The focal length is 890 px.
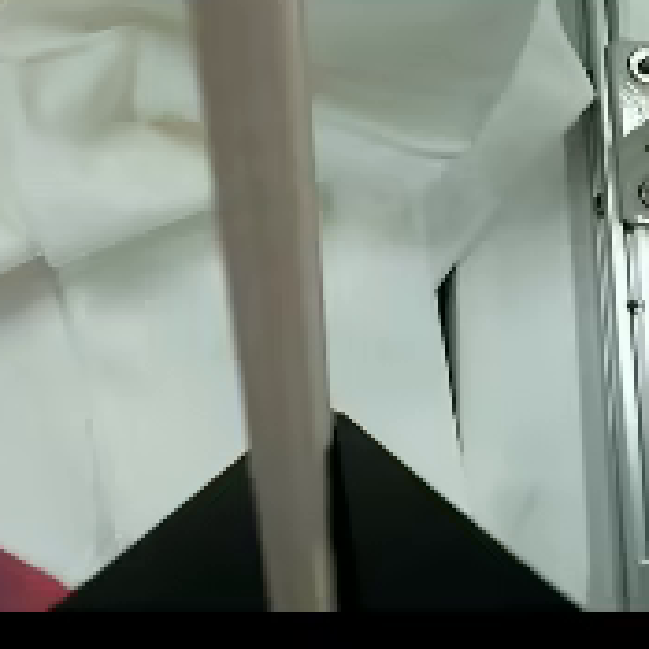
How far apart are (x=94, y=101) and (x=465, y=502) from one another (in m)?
0.25

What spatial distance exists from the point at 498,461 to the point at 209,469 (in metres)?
0.13

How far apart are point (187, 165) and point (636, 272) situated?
0.22 metres

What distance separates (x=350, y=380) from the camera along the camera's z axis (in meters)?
0.40

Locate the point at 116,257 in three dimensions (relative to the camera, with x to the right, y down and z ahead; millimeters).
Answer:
(-91, -29, 389)

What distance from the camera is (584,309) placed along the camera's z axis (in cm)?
43.2

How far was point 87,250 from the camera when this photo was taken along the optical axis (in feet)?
1.27

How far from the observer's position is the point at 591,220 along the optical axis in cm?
44.2

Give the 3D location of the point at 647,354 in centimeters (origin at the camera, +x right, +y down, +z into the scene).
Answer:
(15.1, 1.4, 42.2)

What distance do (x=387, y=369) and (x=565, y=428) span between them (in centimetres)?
8.9

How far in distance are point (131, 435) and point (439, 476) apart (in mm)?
135

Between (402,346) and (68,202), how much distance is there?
0.533 ft

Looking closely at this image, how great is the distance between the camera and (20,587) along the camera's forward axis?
0.35 metres

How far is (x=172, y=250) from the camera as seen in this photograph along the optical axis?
0.39m

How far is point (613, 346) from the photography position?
425 millimetres

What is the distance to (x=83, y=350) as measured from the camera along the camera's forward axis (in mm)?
377

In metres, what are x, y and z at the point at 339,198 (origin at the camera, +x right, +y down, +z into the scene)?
(0.007, -0.059, 0.415)

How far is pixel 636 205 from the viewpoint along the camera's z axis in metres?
0.43
